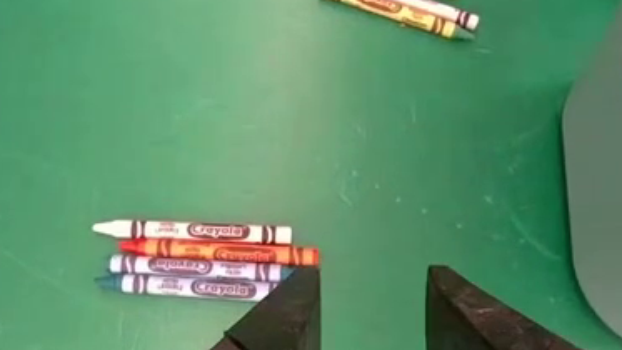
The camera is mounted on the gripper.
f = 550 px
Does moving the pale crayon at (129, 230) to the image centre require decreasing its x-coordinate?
no
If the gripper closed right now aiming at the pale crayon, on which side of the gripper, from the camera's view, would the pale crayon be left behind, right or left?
left
